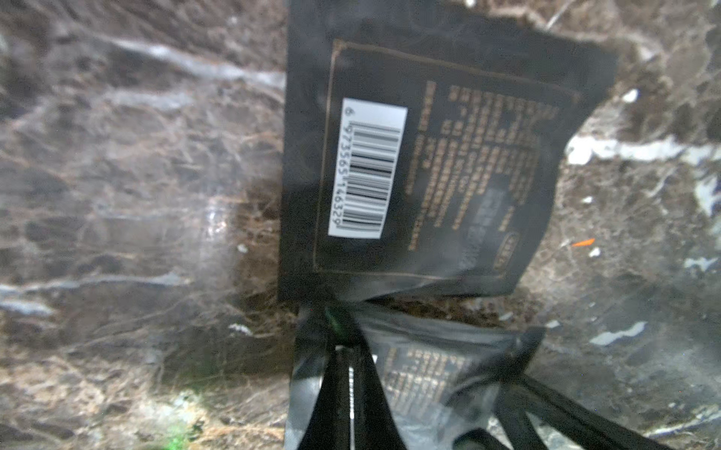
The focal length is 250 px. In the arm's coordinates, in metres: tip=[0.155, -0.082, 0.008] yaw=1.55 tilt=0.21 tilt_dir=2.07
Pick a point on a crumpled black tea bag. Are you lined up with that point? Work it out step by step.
Crumpled black tea bag: at (448, 370)
Going straight down, the gripper lands at: (353, 357)
Gap right in the picture ≈ 0.039 m
Gap up in the picture ≈ -0.011 m
Picture right, in the arm's axes = (cos(yaw), sin(yaw)) = (cos(1.55), sin(1.55)) = (0.021, 1.000)
Picture up, in the arm's axes = (-sin(yaw), cos(yaw)) = (-1.000, 0.021)
Move = gap right × picture right + gap up × picture up = 0.039 × (0.021, 1.000) + (-0.011) × (-1.000, 0.021) = (0.012, 0.039) m
Goal = tip + move = (0.155, -0.082) + (0.012, 0.039) = (0.167, -0.043) m
Distance to move = √(0.012² + 0.039²) = 0.041 m
Lined up (within 0.02 m)? 0.041 ≥ 0.02, so no
